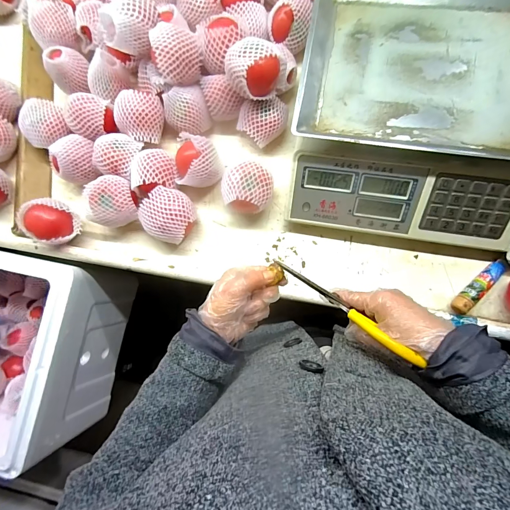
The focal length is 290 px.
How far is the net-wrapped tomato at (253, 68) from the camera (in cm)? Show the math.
Edge pixels: (253, 36), (253, 100)
True size ≈ 9.9 cm
Size in pixels = 100 − 36 = 64 px
Distance from the camera = focal length × true size / size in pixels = 290 × 9.9 / 64 = 44.9 cm
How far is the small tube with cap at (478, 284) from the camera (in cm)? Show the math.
Edge pixels: (454, 311), (504, 261)
True size ≈ 11.0 cm
Size in pixels = √((504 − 454)² + (311 − 261)²) = 71 px
Distance from the camera = focal length × true size / size in pixels = 290 × 11.0 / 71 = 44.9 cm
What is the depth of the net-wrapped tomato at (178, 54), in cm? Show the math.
Edge pixels: (172, 23), (172, 86)
True size ≈ 10.2 cm
Size in pixels = 86 − 23 = 63 px
Distance from the camera = focal length × true size / size in pixels = 290 × 10.2 / 63 = 47.0 cm
